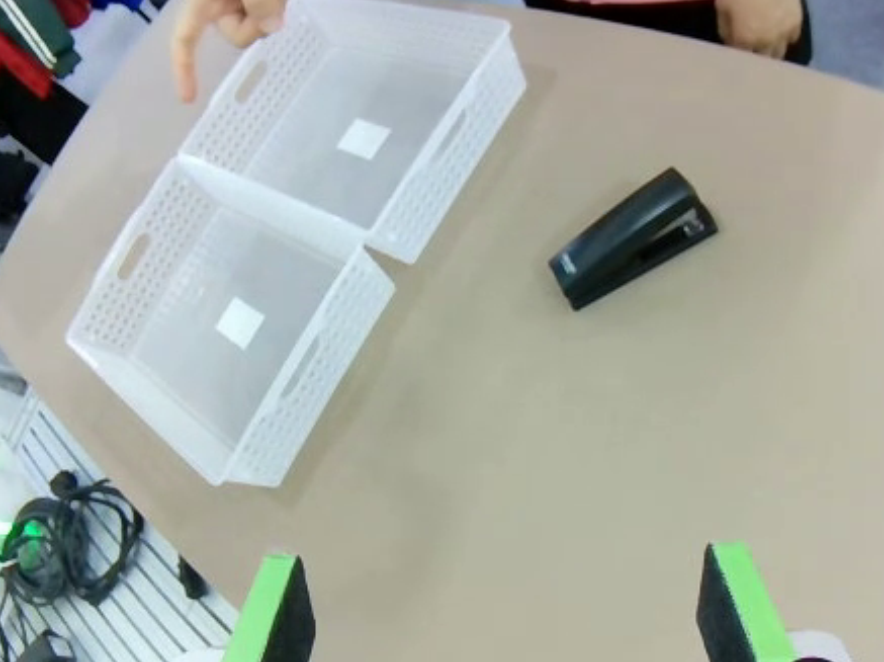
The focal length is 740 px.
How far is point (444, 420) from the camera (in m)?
0.54
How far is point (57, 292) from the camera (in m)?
0.81
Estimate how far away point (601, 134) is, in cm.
57.0
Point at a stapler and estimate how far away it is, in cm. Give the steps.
Pixel: (634, 235)
Edge pixels: (559, 286), (699, 196)
Size in pixels = sqrt((699 - 559)^2 + (286 - 196)^2) = 166 px
Real size: about 11.3 cm
Depth = focal length * real size / size in pixels = 740 * 11.3 / 166 = 50.4 cm
